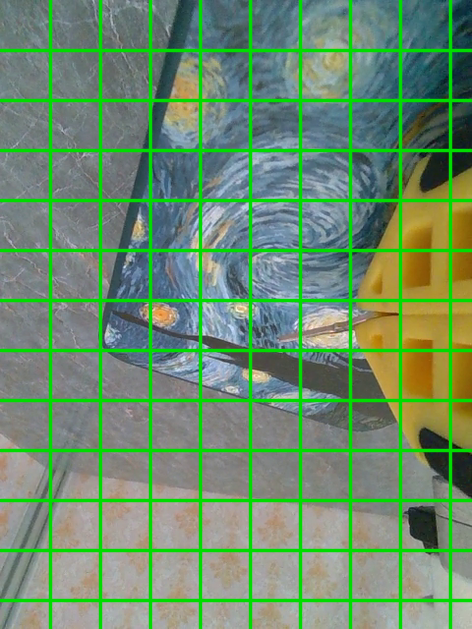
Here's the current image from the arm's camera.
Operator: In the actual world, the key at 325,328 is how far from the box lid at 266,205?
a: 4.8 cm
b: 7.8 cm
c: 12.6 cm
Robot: a: 4.8 cm
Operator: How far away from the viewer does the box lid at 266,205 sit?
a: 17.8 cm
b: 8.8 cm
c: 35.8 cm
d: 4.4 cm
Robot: b: 8.8 cm
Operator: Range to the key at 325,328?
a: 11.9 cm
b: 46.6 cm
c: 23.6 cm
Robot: a: 11.9 cm
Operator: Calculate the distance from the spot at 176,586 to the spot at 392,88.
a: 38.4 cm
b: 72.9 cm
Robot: b: 72.9 cm
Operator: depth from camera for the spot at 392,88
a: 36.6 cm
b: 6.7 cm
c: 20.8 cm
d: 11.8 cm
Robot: b: 6.7 cm
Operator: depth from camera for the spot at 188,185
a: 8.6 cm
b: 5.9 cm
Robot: a: 8.6 cm
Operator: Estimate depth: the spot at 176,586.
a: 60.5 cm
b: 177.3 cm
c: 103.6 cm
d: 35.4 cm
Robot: a: 60.5 cm
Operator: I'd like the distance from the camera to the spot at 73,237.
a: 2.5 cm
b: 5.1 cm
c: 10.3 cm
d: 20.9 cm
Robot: d: 20.9 cm
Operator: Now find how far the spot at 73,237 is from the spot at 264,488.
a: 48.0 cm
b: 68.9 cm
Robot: a: 48.0 cm
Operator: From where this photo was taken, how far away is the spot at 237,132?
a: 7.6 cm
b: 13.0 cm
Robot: a: 7.6 cm
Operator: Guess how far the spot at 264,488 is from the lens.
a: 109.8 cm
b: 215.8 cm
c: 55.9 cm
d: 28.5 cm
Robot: c: 55.9 cm
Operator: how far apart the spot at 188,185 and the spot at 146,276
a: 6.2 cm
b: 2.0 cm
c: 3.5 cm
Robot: c: 3.5 cm
